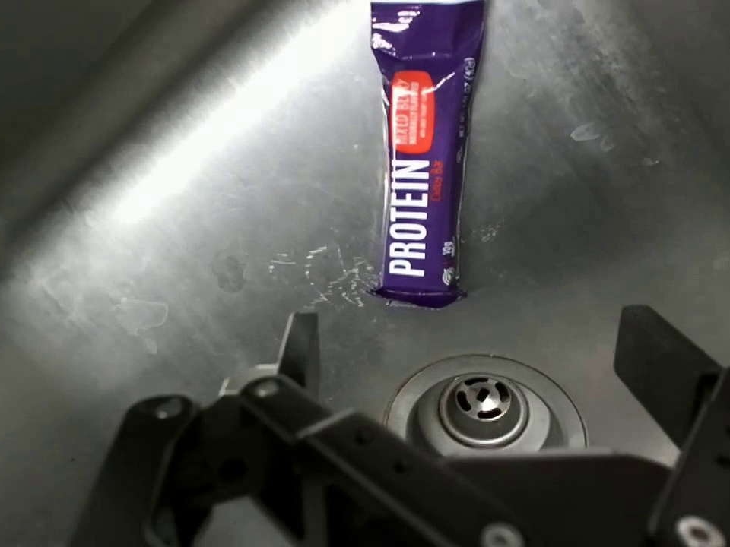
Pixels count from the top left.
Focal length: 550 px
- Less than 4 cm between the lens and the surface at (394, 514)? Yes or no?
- no
